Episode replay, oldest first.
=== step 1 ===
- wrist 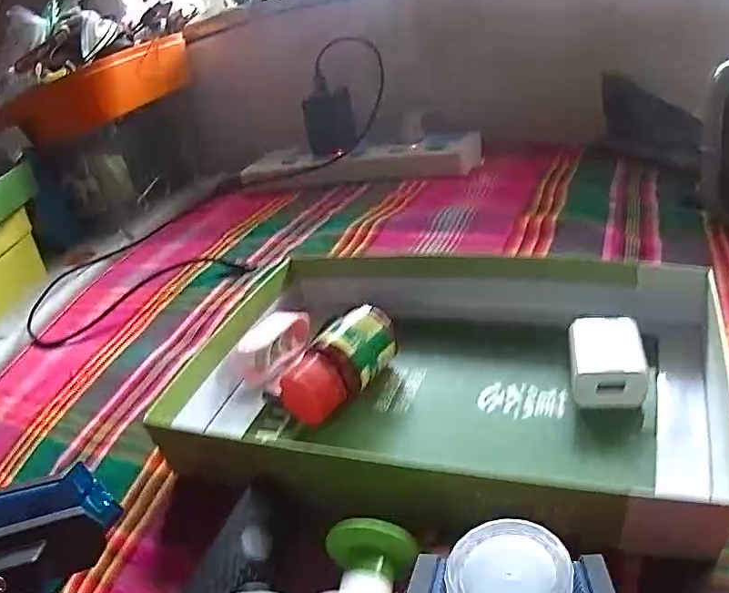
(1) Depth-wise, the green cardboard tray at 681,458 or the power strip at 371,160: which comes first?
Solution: the green cardboard tray
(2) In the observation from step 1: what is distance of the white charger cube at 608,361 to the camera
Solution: 219 mm
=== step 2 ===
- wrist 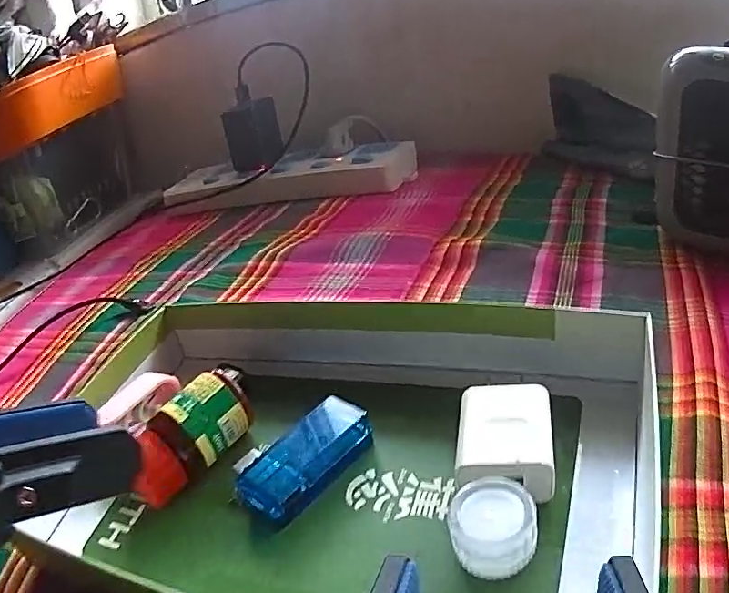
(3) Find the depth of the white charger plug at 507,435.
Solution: 175 mm
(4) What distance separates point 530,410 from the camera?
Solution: 184 mm
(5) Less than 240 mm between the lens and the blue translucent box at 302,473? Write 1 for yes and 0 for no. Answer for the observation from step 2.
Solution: 1
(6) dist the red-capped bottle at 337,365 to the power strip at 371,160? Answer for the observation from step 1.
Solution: 346 mm
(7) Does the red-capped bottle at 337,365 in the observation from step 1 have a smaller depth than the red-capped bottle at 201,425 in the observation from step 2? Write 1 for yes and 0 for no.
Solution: 0
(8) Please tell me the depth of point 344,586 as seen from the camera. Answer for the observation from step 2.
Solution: 163 mm
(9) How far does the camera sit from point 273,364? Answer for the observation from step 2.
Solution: 277 mm
